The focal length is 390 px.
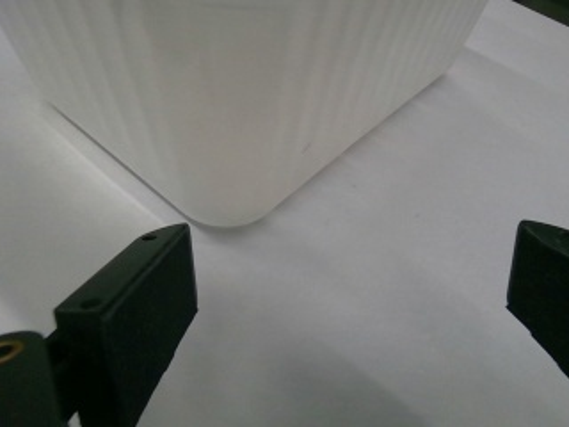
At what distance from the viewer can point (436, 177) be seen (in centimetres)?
19.2

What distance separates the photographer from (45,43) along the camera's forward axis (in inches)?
5.29

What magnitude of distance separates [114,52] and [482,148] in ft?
0.634

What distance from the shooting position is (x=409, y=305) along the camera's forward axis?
14.5 centimetres

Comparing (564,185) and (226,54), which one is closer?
(226,54)

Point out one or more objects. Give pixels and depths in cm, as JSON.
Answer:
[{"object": "tub", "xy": [237, 98], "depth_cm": 9.8}]

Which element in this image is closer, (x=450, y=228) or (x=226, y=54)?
(x=226, y=54)

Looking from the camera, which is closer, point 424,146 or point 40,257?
point 40,257

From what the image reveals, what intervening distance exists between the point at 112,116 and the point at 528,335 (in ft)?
0.569

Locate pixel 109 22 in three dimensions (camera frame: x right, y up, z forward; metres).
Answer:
(-0.042, 0.046, 0.097)

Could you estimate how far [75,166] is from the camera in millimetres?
162

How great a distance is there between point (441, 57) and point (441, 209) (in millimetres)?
97

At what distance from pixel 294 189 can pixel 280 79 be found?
62mm

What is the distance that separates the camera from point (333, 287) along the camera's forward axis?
0.476ft

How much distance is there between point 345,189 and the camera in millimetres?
177

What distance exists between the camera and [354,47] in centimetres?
12.2

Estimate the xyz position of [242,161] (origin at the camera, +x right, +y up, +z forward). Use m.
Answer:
(-0.012, 0.016, 0.116)

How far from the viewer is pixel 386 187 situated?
182 millimetres
